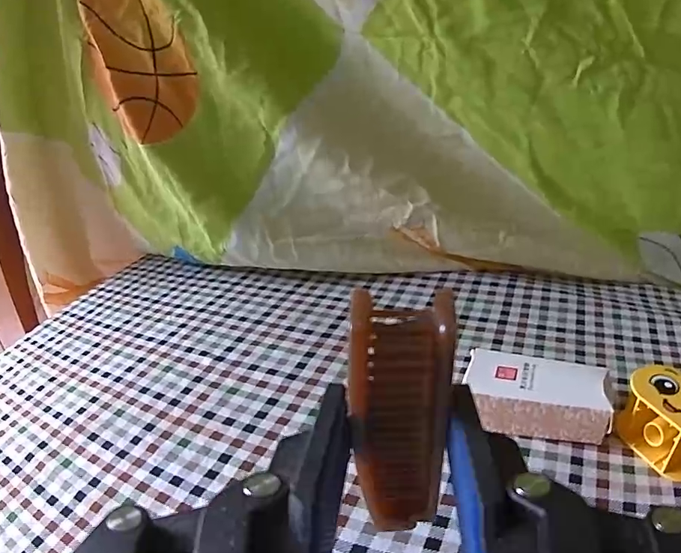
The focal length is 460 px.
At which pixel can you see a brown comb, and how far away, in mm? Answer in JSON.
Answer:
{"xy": [404, 408], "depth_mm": 102}

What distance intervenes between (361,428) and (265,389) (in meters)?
0.175

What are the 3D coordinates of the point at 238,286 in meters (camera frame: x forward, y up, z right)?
(0.396, -0.009, -0.090)

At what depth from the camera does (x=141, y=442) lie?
0.230 metres

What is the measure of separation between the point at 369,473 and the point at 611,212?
0.285 m

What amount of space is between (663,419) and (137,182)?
442 mm

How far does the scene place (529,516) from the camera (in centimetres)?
6.8

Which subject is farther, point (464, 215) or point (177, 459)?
point (464, 215)

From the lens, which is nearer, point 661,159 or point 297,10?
point 661,159

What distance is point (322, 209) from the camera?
36.6cm

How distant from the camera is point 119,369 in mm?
295

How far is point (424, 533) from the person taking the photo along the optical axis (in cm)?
17.0

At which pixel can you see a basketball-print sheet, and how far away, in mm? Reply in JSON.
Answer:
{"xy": [485, 34], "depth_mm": 260}

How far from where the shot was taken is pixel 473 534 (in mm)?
70

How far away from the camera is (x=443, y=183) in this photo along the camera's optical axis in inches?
13.28

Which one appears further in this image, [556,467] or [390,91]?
[390,91]

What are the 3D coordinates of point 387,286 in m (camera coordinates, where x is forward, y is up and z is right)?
(0.372, -0.008, 0.038)

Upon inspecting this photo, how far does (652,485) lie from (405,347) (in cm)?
17.1

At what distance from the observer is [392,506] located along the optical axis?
0.116 metres
